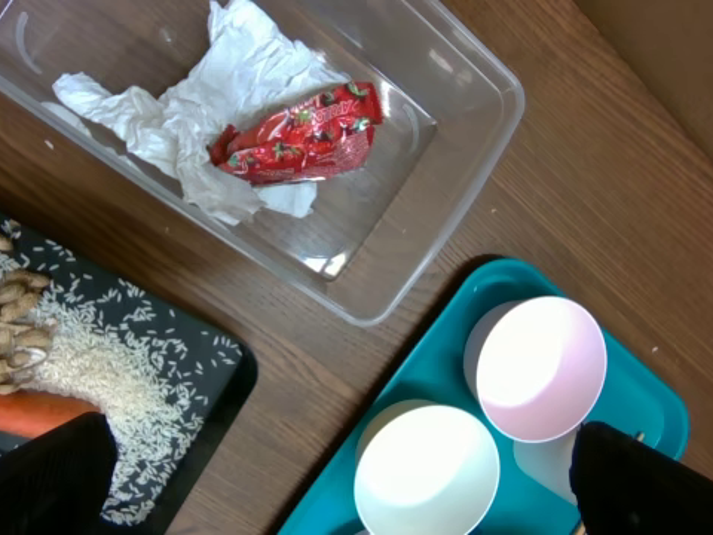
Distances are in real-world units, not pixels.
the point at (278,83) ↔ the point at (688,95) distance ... 35.7 centimetres.
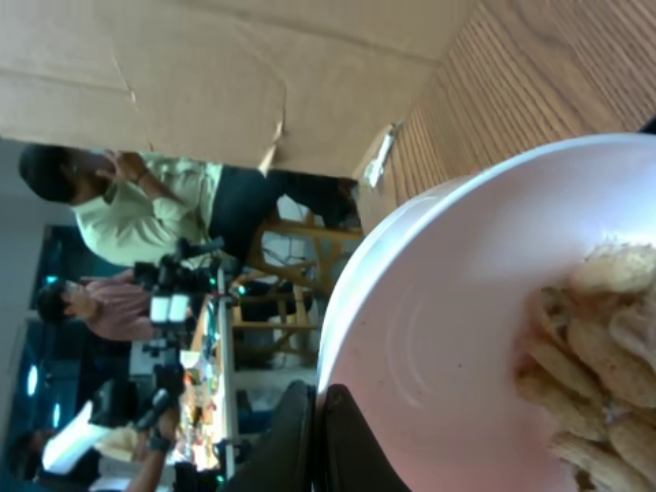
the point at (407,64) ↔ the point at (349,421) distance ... 36.1 centimetres.
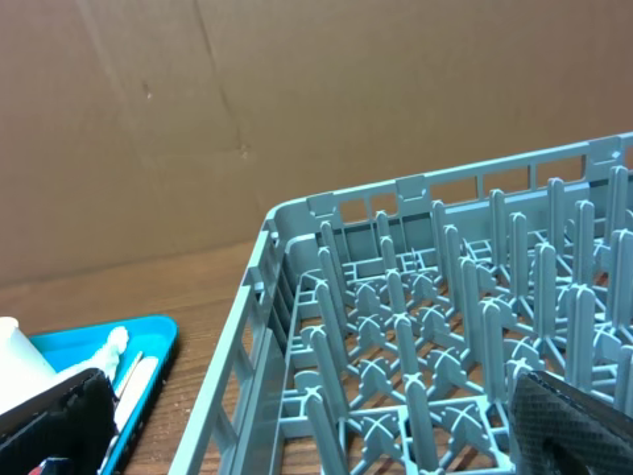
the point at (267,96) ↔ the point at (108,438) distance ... 51.6 centimetres.
